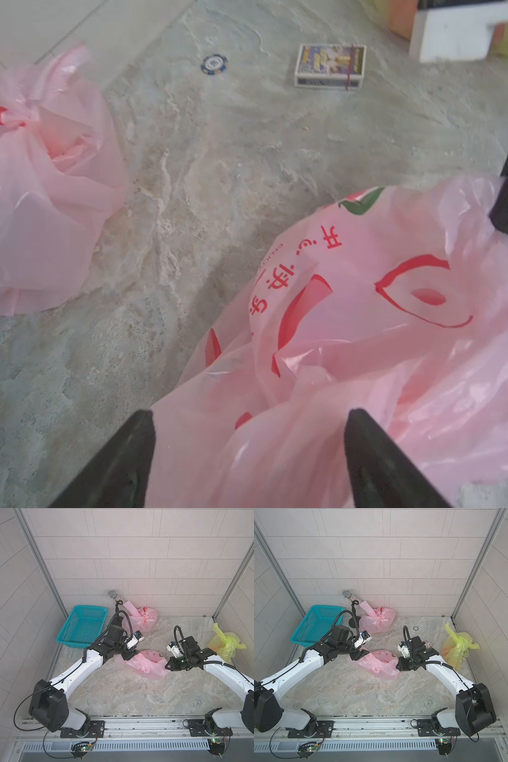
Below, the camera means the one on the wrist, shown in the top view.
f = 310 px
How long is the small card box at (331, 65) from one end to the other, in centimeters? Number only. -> 8.9
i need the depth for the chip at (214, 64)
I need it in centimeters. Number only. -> 46.1
